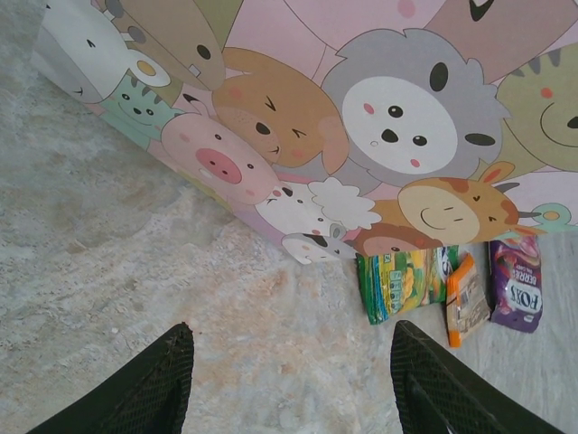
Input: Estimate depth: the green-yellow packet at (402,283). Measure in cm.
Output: 30.1 centimeters
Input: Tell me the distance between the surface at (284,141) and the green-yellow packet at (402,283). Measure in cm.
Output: 19.3 centimeters
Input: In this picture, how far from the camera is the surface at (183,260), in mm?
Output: 221 millimeters
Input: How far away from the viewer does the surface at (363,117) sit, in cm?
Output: 13.4 centimeters
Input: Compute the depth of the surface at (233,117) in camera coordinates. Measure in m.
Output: 0.163 meters
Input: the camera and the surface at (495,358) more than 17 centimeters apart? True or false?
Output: True
